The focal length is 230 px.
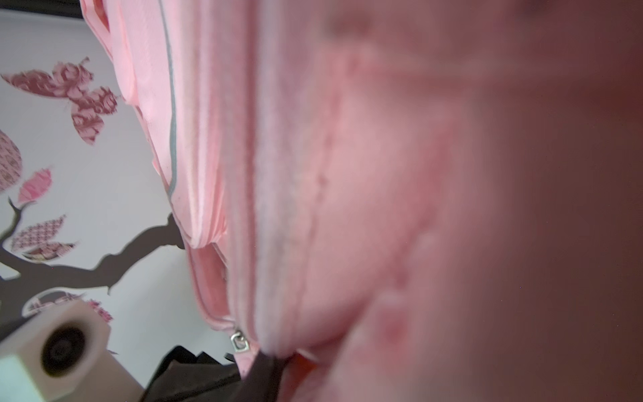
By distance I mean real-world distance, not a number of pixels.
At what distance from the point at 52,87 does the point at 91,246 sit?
0.324 meters

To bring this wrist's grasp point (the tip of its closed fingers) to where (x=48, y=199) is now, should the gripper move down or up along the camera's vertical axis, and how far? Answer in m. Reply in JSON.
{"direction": "up", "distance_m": 0.043}

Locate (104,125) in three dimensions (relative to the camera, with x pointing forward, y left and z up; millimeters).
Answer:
(518, 485, 150)

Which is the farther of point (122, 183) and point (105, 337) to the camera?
point (122, 183)

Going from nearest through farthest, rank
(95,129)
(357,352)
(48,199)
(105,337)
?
(357,352) < (105,337) < (48,199) < (95,129)

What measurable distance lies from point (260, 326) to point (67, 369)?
0.114 m

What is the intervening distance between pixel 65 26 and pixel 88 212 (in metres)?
0.387

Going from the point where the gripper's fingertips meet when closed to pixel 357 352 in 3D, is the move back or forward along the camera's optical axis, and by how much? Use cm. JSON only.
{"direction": "back", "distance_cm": 3.4}

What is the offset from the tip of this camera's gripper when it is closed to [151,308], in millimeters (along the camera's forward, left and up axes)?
(441, 390, -199)

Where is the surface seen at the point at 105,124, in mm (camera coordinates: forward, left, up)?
(518, 483, 152)

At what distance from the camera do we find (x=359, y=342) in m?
0.062

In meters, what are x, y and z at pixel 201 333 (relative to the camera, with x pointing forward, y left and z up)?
(0.590, 0.298, -0.338)

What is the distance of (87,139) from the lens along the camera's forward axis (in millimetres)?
498

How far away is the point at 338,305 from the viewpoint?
67 mm

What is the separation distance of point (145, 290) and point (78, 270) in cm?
13.0

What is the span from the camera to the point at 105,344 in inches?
4.90

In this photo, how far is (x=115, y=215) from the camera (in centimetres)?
51.3

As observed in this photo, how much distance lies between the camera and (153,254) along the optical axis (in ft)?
1.791

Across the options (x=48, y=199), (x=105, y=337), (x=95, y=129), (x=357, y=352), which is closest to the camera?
(x=357, y=352)

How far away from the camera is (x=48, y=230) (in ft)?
1.490

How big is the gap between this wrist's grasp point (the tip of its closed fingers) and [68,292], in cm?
64.0

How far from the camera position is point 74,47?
502 mm

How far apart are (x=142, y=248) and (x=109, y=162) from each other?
0.199m

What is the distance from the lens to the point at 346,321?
6.7 centimetres

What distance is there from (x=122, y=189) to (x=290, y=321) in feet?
2.079

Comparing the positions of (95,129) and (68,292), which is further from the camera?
(95,129)

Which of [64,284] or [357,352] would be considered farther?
[64,284]
